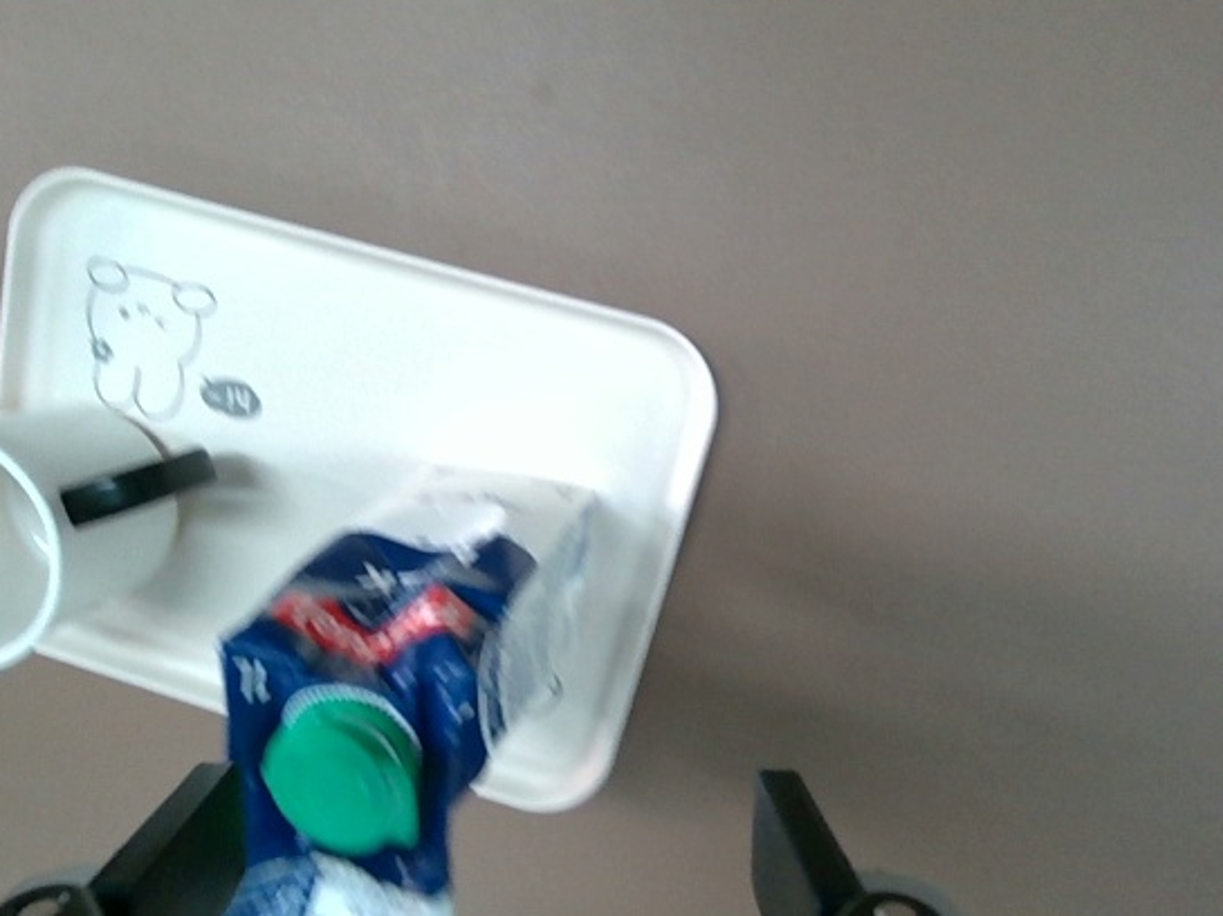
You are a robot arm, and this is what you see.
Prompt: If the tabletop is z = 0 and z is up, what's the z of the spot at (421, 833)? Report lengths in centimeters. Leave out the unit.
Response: 19.4

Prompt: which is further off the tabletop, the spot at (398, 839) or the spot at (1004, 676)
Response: spot at (398, 839)

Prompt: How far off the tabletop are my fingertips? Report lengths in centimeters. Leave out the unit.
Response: 20.8

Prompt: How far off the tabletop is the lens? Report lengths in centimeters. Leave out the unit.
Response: 35.5

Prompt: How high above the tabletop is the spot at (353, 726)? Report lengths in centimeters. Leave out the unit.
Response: 19.5

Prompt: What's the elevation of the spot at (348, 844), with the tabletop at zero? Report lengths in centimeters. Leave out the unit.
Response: 19.8

